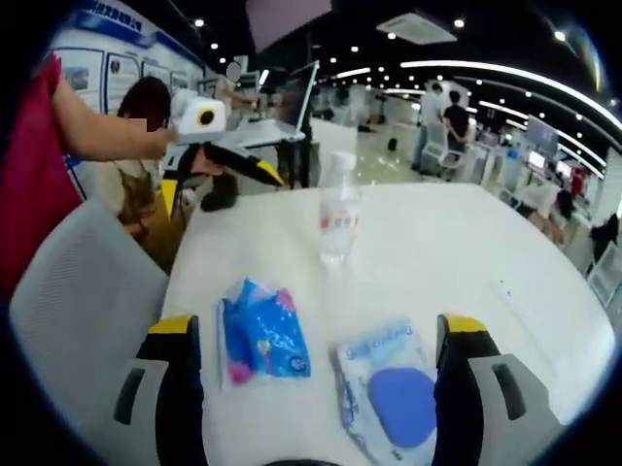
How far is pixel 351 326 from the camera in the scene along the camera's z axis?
245mm

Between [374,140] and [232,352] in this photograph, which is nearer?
[232,352]

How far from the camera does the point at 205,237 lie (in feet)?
1.27

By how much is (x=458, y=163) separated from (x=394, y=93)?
3.06 m

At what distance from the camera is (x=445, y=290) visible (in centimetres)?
28.9

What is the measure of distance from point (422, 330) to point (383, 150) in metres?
4.92

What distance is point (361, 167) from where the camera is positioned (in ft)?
11.21

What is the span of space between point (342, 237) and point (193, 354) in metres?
0.26

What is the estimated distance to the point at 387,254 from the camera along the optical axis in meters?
0.37

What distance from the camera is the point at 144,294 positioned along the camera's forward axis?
0.748 feet

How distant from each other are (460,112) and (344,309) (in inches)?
132.93

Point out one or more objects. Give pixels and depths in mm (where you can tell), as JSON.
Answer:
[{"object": "blue packet", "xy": [262, 332], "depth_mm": 205}, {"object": "wipes pack", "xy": [397, 396], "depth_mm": 153}, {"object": "water bottle", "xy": [336, 221]}, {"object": "white table", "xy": [437, 252], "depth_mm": 372}]

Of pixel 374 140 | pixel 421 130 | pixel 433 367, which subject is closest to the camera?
pixel 433 367

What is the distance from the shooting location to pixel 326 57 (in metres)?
3.89

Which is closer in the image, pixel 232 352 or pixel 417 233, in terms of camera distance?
pixel 232 352

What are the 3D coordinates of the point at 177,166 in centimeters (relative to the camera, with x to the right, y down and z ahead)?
(-17.2, -7.9, 20.8)

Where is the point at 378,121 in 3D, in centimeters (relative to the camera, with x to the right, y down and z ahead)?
(164.8, -279.9, 468.1)

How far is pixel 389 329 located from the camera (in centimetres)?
21.1
